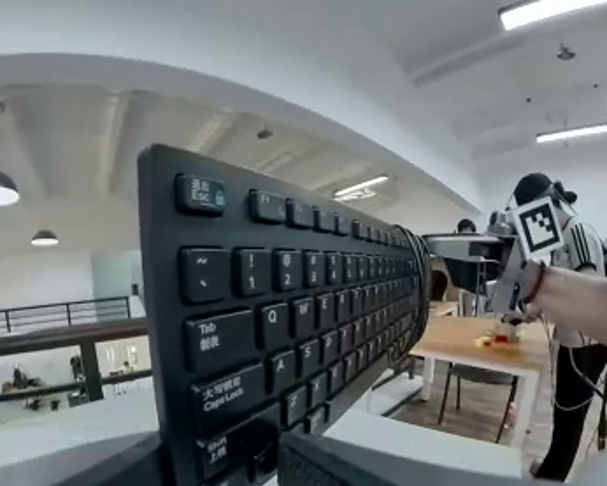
Need depth of the spot at 346,109 from the camera. Measure in feet. Digits only.
Answer: 6.8
Where along the depth axis is the spot at 28,174, counting from the camera, in feet? Digits only.
Answer: 8.8
Depth check: which is nearer the camera, the spot at 379,193 or the spot at 167,120?
Answer: spot at 167,120
Find the distance between the spot at 95,132 and the camera. Measure in feet. Digits only.
Answer: 8.9
Estimate how far the spot at 167,120 lies from the spot at 95,132 in the physical scene. Measure in feet. Digits only.
Answer: 3.1
Could you estimate how far the spot at 72,130 is from the camera, in feet? Digits only.
Answer: 8.2
please estimate depth for the spot at 35,188
Measure in feet. Digits only.
Answer: 9.8
